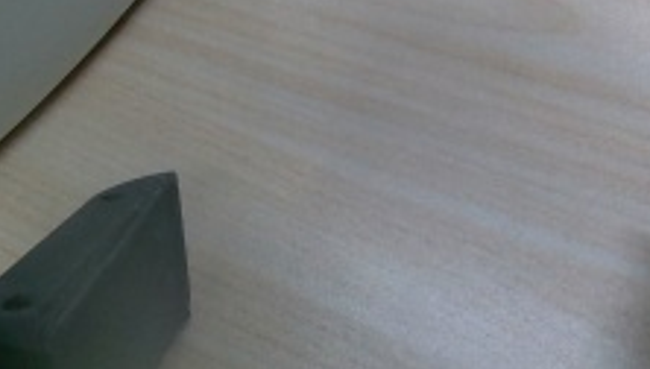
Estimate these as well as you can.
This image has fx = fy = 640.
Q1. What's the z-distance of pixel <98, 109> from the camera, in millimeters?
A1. Roughly 136 mm.

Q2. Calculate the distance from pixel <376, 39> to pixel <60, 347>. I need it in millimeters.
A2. Roughly 91 mm.

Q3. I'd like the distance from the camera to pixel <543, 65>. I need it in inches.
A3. Roughly 5.0 in.

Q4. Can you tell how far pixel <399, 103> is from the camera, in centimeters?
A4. Roughly 12.7 cm.

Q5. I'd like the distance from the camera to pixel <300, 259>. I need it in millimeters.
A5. Roughly 119 mm.

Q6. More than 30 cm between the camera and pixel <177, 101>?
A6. No.

